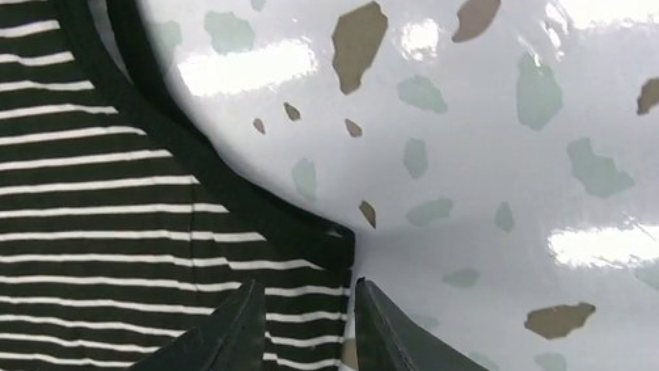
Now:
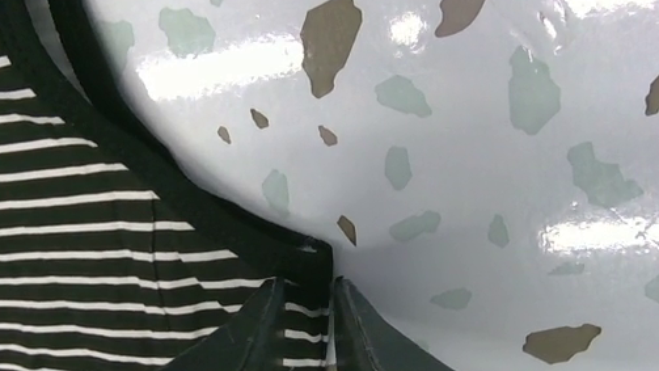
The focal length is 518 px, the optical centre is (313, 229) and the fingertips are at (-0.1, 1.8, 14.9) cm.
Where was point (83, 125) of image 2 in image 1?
[134, 114]
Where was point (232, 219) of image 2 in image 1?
[264, 203]
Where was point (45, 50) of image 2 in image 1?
[104, 47]
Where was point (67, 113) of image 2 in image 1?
[121, 103]
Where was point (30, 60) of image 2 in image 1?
[91, 56]
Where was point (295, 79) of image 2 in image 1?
[325, 77]
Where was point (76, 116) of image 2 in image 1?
[129, 106]
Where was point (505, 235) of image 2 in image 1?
[510, 220]
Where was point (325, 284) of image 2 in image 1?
[346, 267]
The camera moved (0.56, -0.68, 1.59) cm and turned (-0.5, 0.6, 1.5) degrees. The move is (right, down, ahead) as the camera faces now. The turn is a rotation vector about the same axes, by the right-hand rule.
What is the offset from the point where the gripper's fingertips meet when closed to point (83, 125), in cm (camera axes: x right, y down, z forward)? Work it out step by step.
Same point in image 1: (134, 114)
Lens distortion: small
Corrected for the turn = (134, 114) rotated by (0.5, -0.6, -1.5) degrees = (125, 114)
Parallax in x = 125 − 83 = 42 px
Pixels from centre = 125 − 313 = -188 px
Depth = (focal length × move right − pixels from centre × move ahead) / parallax = (518 × 0.56 − (-188) × 1.59) / 42 = (290.08 − (-298.92)) / 42 = 589 / 42 = 14.0 cm
Right of the camera = (x − centre x) × depth / focal length = (83 − 313) × 14.0 / 518 = -6.2 cm
Down from the camera = (y − centre y) × depth / focal length = (125 − 229) × 14.0 / 518 = -2.8 cm
Offset = (right, down, depth) − fingertips = (-6.2, -2.8, 14.0) − (-0.1, 1.8, 14.9) = (-6.1, -4.6, -0.9) cm
If I closed now, would that point be between the fingertips? no
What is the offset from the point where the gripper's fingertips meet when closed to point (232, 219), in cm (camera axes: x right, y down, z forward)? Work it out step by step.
Same point in image 1: (264, 203)
Lens distortion: small
Corrected for the turn = (264, 203) rotated by (0.5, -0.6, -1.5) degrees = (258, 200)
Parallax in x = 258 − 232 = 26 px
Pixels from centre = 258 − 313 = -55 px
Depth = (focal length × move right − pixels from centre × move ahead) / parallax = (518 × 0.56 − (-55) × 1.59) / 26 = (290.08 − (-87.45)) / 26 = 377.53 / 26 = 14.5 cm
Right of the camera = (x − centre x) × depth / focal length = (232 − 313) × 14.5 / 518 = -2.3 cm
Down from the camera = (y − centre y) × depth / focal length = (219 − 229) × 14.5 / 518 = -0.3 cm
Offset = (right, down, depth) − fingertips = (-2.3, -0.3, 14.5) − (-0.1, 1.8, 14.9) = (-2.2, -2.1, -0.4) cm
If I closed now, would that point be between the fingertips? maybe
